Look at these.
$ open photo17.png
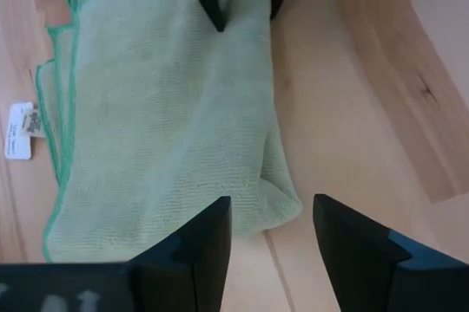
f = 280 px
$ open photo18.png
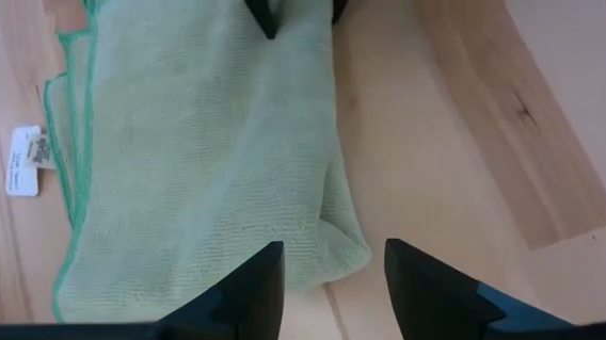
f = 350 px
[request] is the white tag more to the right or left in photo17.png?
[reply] left
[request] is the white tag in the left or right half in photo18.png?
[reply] left
